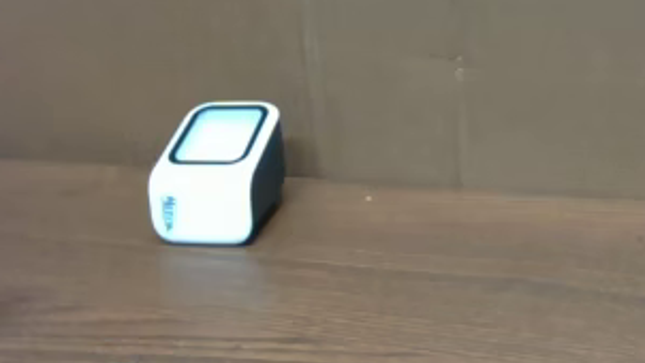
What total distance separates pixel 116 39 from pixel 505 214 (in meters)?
0.448

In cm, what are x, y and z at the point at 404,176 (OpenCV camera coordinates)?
(8.2, -0.5, 67.4)

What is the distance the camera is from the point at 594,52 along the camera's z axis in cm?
55.4

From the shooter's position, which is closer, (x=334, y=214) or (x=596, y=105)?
(x=596, y=105)

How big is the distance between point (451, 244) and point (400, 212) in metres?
0.079

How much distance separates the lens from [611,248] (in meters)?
0.508

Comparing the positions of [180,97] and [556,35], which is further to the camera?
[180,97]

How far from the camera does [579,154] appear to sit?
592 millimetres

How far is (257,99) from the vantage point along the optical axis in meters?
0.714

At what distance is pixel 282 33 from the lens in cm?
67.3

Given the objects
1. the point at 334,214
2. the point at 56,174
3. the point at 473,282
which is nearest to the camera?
the point at 473,282

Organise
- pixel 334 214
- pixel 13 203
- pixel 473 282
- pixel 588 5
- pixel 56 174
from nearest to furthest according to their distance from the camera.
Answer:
1. pixel 473 282
2. pixel 588 5
3. pixel 334 214
4. pixel 13 203
5. pixel 56 174

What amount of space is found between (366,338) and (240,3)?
0.374m

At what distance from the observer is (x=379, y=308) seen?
474mm

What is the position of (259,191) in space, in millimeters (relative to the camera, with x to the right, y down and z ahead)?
(-50, 9, 599)

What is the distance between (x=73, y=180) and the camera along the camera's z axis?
78.8 centimetres

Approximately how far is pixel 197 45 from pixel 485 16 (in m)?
0.297

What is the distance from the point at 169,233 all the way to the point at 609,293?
1.170ft

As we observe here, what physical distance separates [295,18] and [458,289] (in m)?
0.313

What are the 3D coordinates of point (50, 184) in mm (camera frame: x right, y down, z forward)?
(-283, 4, 782)

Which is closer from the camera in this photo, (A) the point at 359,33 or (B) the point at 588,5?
(B) the point at 588,5

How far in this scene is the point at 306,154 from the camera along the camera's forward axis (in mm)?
713

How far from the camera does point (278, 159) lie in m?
0.639
